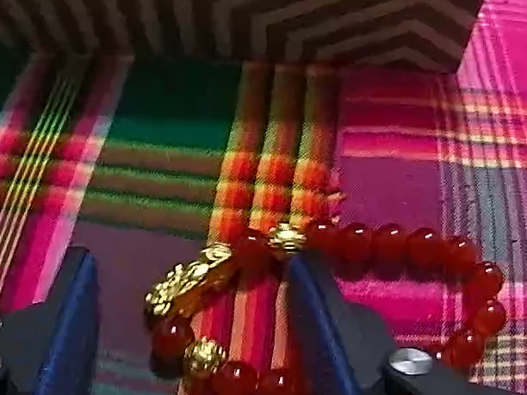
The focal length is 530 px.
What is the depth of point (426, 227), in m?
0.130
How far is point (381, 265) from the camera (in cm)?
12.6
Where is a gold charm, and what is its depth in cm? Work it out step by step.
Location: (190, 283)
Opposite edges: (150, 319), (231, 250)
Size in pixels = sqrt((231 - 150)**2 + (319 - 250)**2) = 106 px
Real size ~ 2.6 cm
Depth = focal length * real size / size in pixels = 530 * 2.6 / 106 = 13.0 cm
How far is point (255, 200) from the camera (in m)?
0.142
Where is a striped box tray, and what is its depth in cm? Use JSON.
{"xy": [238, 19], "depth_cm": 15.5}
